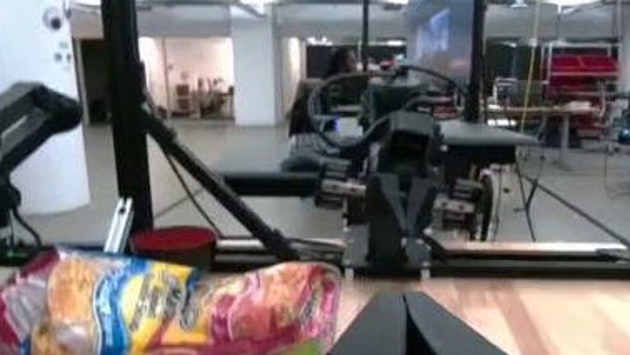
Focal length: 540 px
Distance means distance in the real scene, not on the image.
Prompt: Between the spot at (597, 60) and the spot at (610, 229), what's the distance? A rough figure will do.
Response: 214 cm

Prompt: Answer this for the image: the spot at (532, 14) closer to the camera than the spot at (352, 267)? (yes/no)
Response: no

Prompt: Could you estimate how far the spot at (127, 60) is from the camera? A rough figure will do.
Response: 76 cm

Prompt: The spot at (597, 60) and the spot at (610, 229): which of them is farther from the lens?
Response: the spot at (597, 60)

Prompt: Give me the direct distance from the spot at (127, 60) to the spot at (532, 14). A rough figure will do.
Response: 555 cm

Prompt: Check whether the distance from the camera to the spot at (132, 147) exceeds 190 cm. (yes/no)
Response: no

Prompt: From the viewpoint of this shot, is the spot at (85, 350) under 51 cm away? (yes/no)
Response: yes

